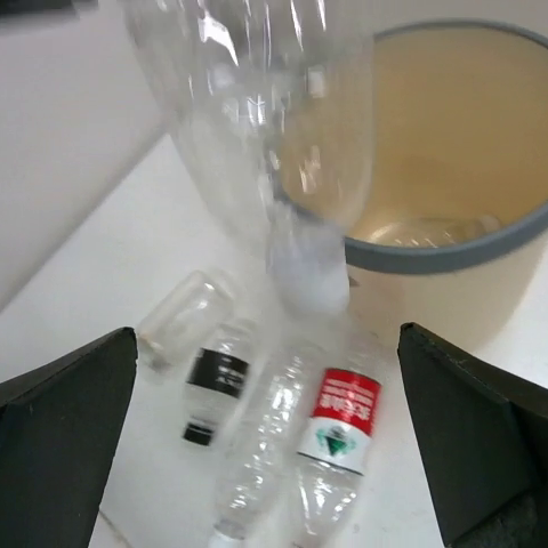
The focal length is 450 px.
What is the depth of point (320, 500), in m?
0.424
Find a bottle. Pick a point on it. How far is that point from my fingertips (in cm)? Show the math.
Where the fingertips would meet: pixel (267, 335), depth ≈ 14.9 cm
Bottle: pixel (216, 381), depth ≈ 49.6 cm
Ahead = object depth − fingertip depth = 49.6 − 14.9 = 34.7 cm
Right of the fingertips ≈ -6.8 cm
Down from the fingertips ≈ 9.6 cm
Straight-line distance = √(ahead² + right² + down²) = √(34.7² + (-6.8)² + 9.6²) = 36.6 cm
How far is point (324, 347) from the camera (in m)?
0.533
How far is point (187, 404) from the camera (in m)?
0.544
